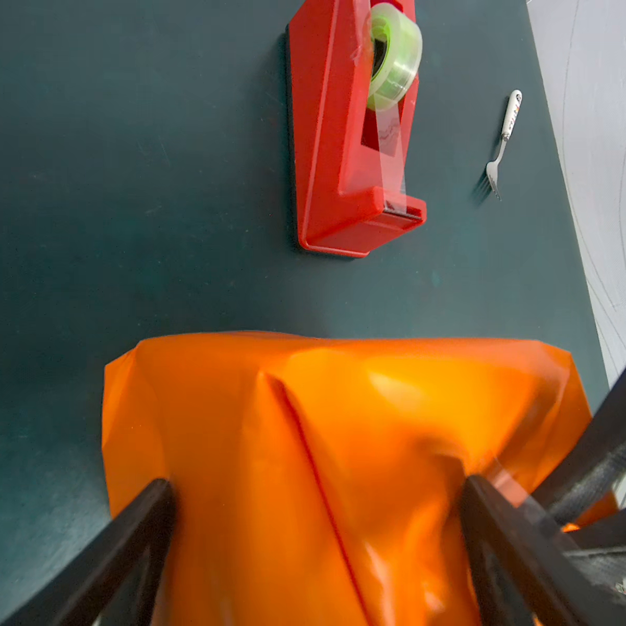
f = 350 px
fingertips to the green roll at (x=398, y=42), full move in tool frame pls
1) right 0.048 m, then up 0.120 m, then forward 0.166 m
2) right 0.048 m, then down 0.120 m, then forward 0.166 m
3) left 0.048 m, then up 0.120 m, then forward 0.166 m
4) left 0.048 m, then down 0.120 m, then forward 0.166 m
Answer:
1) right 0.048 m, then up 0.120 m, then forward 0.166 m
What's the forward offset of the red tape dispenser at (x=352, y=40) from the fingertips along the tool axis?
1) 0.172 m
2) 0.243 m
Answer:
1) 0.172 m
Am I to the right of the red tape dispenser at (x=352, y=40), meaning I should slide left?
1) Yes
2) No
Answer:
2) No
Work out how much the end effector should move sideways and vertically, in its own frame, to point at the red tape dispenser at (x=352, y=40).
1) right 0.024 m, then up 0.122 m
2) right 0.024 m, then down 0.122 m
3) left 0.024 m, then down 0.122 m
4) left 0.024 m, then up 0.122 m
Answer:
1) right 0.024 m, then up 0.122 m
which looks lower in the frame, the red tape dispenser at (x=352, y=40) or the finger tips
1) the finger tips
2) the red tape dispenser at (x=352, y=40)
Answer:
1) the finger tips
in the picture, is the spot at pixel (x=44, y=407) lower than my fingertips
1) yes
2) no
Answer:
2) no
